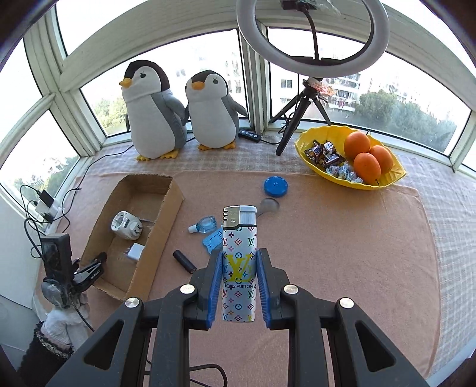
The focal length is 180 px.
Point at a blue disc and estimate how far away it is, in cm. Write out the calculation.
Location: (275, 184)
Edge pixels: (263, 186), (287, 186)
Span in the image = 287 - 263 = 24 px
Real span: about 5.1 cm
Depth = focal length * real span / span in the image = 180 * 5.1 / 24 = 38.2 cm
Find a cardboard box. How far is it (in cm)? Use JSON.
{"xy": [154, 198], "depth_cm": 41.1}
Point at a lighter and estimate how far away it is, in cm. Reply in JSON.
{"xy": [240, 231], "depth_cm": 11.6}
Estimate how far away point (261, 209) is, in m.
0.361
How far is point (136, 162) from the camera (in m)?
0.517
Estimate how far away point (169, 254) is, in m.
0.334
